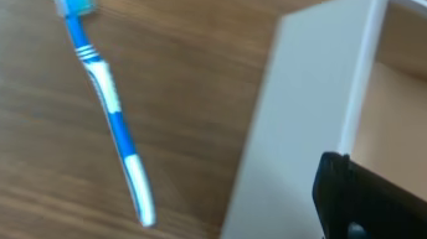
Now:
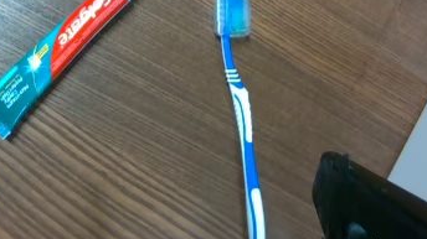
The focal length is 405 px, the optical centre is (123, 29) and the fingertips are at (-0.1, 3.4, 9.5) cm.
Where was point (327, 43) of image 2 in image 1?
[175, 1]
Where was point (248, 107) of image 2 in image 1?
[108, 78]
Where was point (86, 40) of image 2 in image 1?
out of view
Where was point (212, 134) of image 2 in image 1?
[82, 114]
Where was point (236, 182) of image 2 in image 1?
[114, 154]
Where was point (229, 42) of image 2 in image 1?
[77, 21]
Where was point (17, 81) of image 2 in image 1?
out of view
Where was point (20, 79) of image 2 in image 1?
out of view
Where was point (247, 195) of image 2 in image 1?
[124, 163]
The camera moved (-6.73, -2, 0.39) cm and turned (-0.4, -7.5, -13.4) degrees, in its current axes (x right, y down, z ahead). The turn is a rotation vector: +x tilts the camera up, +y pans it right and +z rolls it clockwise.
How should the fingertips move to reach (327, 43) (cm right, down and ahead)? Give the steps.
In image 1: (175, 1)
Lens distortion: small
Without the rotation = (175, 1) rotated by (0.4, 7.5, 13.4) degrees = (235, 17)
Shift in x = 235 - 327 = -92 px
Pixels from centre = 235 - 123 = 112 px
Depth = (focal length × move right - pixels from centre × move ahead) / shift = (405 × (-6.73) - 112 × 0.39) / (-92) = (-2725.65 - 43.68) / (-92) = -2769.33 / (-92) = 30.1 cm
Right of the camera = (x - centre x) × depth / focal length = (327 - 123) × 30.1 / 405 = 15.2 cm
Down from the camera = (y - centre y) × depth / focal length = (43 - 29) × 30.1 / 405 = 1.0 cm
From the fingertips = (right, down, depth) - fingertips = (15.2, 1.0, 30.1) - (-0.1, 3.4, 9.5) = (15.3, -2.4, 20.6) cm
Between the fingers? no
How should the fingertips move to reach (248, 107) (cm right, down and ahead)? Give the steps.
In image 1: (108, 78)
Lens distortion: small
Without the rotation = (108, 78) rotated by (0.4, 7.5, 13.4) degrees = (150, 77)
Shift in x = 150 - 248 = -98 px
Pixels from centre = 150 - 123 = 27 px
Depth = (focal length × move right - pixels from centre × move ahead) / shift = (405 × (-6.73) - 27 × 0.39) / (-98) = (-2725.65 - 10.53) / (-98) = -2736.18 / (-98) = 27.9 cm
Right of the camera = (x - centre x) × depth / focal length = (248 - 123) × 27.9 / 405 = 8.6 cm
Down from the camera = (y - centre y) × depth / focal length = (107 - 29) × 27.9 / 405 = 5.4 cm
From the fingertips = (right, down, depth) - fingertips = (8.6, 5.4, 27.9) - (-0.1, 3.4, 9.5) = (8.7, 2.0, 18.4) cm
Between the fingers? no
